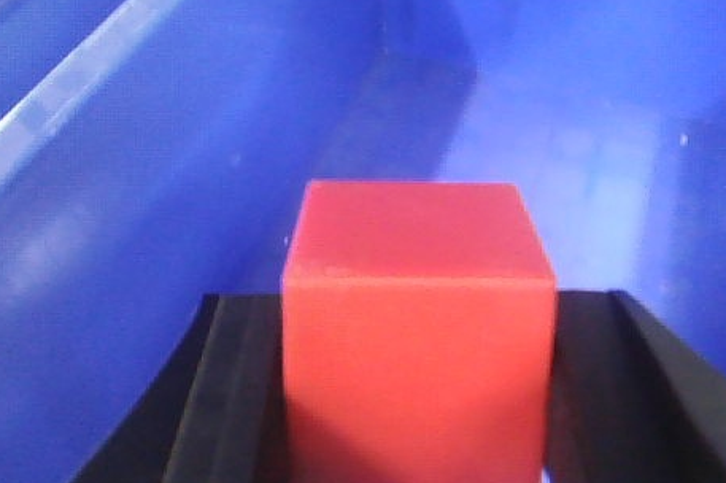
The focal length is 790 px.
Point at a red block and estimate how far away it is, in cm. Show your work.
Location: (418, 286)
Endpoints: (285, 341), (552, 341)
Span in the image = 552 − 285 = 267 px
Real span ≈ 3.4 cm
Distance = focal length × real span ÷ span in the image = 790 × 3.4 ÷ 267 = 10.1 cm
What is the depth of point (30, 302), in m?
0.246
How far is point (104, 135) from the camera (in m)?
0.264
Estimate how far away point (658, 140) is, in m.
0.479
